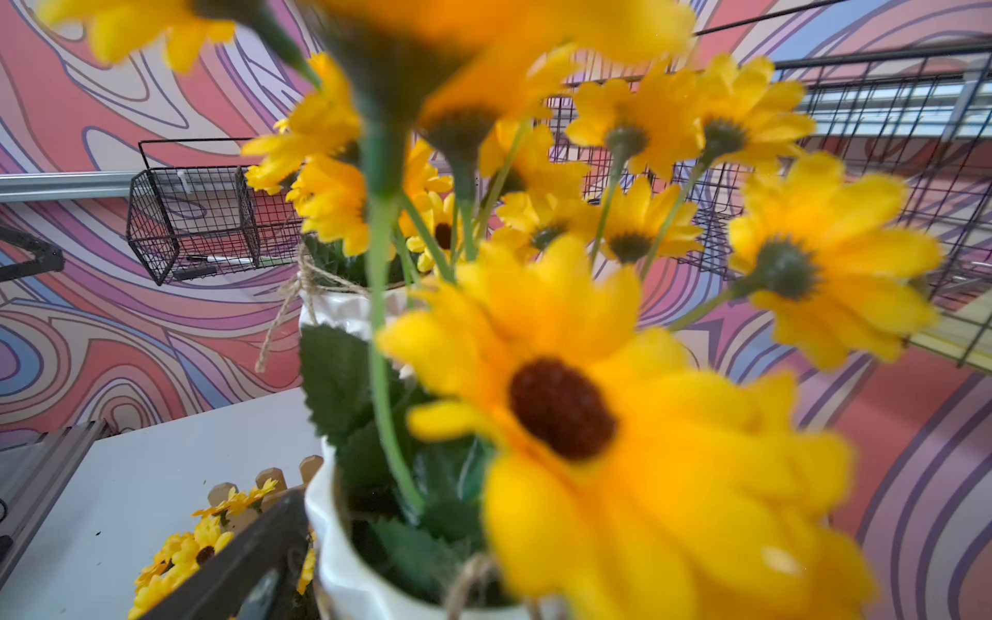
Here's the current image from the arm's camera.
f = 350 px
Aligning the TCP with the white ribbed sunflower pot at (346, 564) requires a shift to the left.
